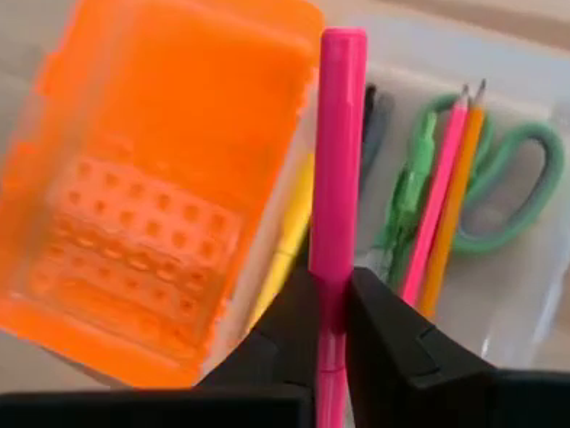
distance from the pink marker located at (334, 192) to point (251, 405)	6.0 cm
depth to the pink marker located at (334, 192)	9.1 cm
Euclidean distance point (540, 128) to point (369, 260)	10.4 cm
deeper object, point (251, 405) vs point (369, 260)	point (369, 260)
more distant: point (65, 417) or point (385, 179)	point (385, 179)
